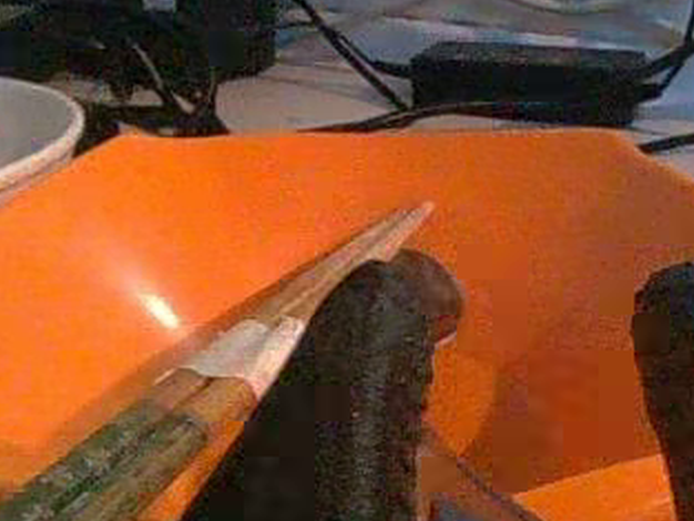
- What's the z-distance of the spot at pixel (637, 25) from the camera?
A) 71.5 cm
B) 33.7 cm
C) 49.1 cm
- C
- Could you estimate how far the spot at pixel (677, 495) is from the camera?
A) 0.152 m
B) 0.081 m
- B
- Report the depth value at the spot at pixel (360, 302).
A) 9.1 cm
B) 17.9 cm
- A
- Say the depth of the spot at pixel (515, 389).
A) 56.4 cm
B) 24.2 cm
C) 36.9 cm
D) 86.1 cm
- B
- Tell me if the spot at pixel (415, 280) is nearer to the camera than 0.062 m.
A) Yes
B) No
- B
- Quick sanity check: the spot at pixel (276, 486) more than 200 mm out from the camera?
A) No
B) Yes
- A
